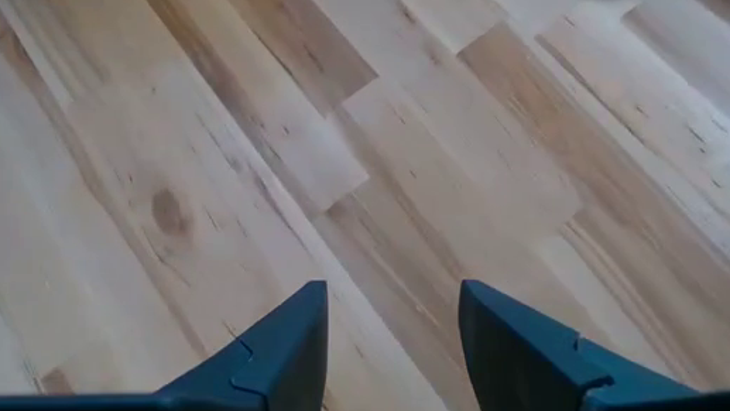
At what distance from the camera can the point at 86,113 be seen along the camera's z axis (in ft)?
0.98

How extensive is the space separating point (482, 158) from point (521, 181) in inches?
1.01

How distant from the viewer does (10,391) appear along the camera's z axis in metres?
0.25

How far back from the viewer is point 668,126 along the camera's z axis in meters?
0.26

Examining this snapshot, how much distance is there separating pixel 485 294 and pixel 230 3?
0.954 ft

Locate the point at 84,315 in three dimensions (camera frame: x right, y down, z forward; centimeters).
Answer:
(-16.5, 6.5, 26.2)

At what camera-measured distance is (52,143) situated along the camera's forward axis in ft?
0.97

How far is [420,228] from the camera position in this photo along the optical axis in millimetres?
259

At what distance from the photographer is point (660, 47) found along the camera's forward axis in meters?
0.28

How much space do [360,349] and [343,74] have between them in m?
0.17

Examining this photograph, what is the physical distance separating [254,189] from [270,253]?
4.0 cm

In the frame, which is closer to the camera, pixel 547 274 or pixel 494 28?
pixel 547 274

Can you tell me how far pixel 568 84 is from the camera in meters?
0.28

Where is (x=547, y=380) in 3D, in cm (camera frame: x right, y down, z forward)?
(2.7, 2.6, 6.7)

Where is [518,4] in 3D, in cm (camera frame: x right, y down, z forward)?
(9.7, -12.6, 29.3)

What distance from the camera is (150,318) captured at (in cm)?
25.8

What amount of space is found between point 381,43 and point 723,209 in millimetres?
215

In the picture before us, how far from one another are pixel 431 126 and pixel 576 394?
0.23 meters

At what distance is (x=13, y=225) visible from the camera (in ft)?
0.92

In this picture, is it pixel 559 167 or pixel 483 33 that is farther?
pixel 483 33

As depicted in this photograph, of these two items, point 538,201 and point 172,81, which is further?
point 172,81
